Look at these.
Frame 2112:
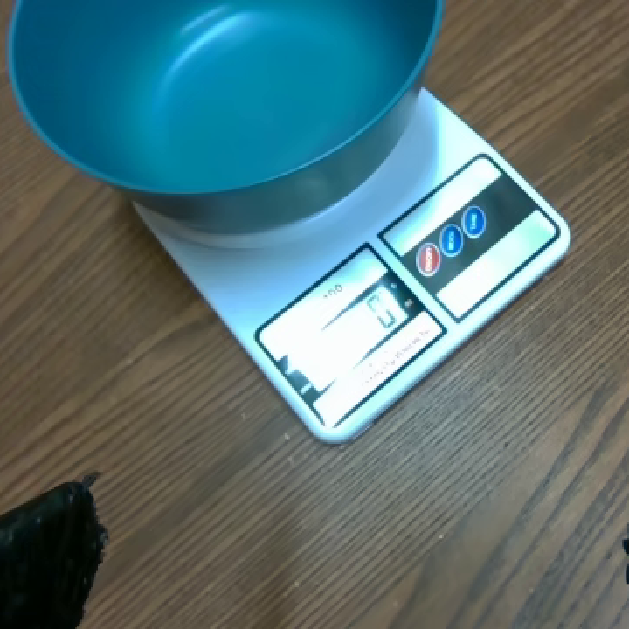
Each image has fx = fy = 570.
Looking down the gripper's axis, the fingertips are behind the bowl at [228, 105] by 22.1 cm.
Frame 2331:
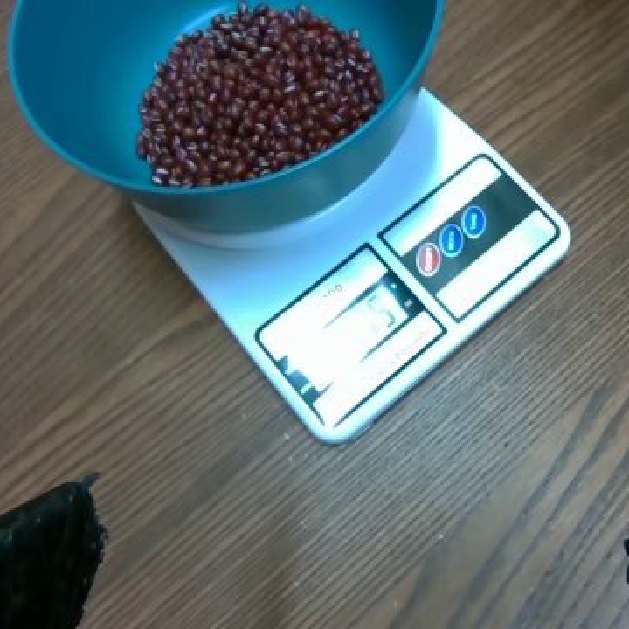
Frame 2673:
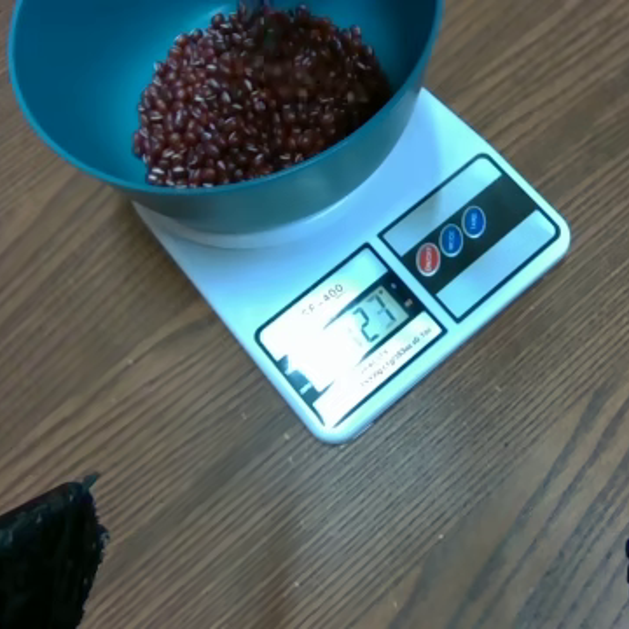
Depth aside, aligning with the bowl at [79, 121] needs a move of 12.3 cm to the left and 4.2 cm up.
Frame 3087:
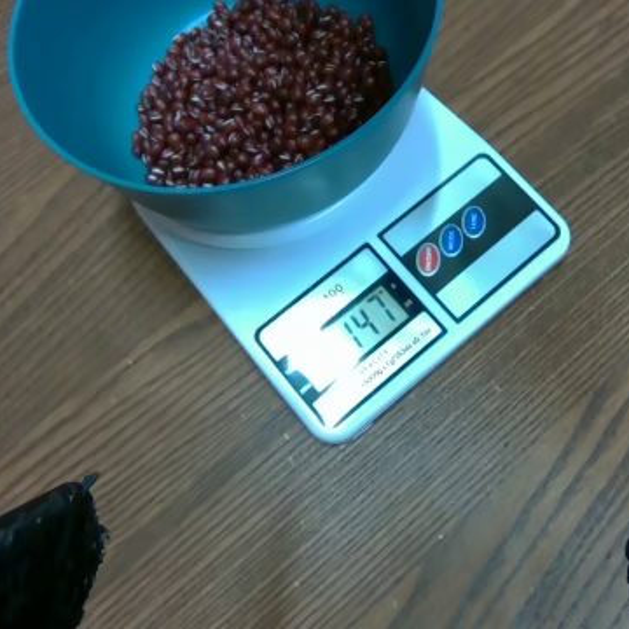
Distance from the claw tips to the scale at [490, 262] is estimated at 18.2 cm.
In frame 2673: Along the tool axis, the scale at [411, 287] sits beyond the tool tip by 16.7 cm.
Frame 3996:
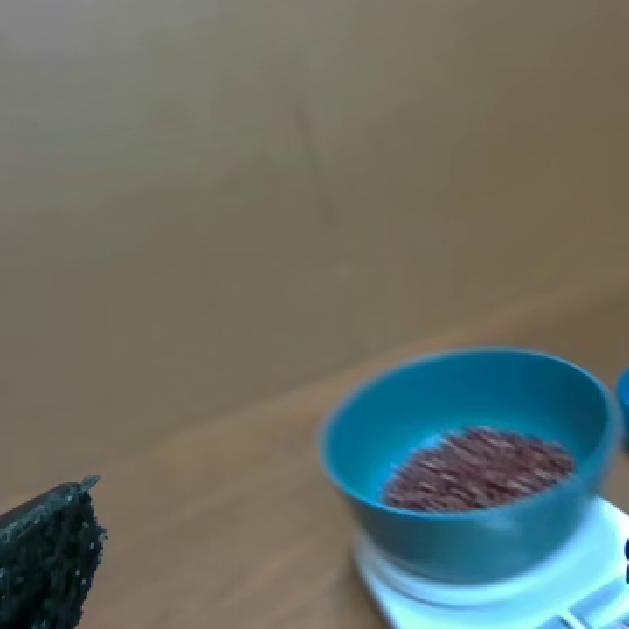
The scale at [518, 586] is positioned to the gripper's right.
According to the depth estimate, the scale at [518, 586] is 29.8 cm from the camera.
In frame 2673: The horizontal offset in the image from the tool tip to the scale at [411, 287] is 1.6 cm to the right.
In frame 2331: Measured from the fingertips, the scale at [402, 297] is 16.7 cm away.
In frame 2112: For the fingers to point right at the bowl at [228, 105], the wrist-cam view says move up.
